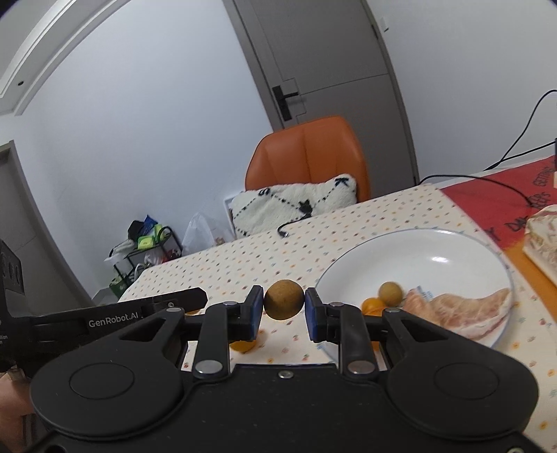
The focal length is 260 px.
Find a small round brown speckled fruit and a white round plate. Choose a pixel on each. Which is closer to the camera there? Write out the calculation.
Small round brown speckled fruit: pixel (283, 300), depth ≈ 12.8 cm
White round plate: pixel (463, 244), depth ≈ 25.2 cm
Compare the depths: 12.8 < 25.2
Answer: small round brown speckled fruit
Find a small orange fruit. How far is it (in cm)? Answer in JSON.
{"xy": [373, 305], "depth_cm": 24.0}
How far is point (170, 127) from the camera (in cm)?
162.0
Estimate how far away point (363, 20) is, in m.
1.243
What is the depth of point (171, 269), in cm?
56.5
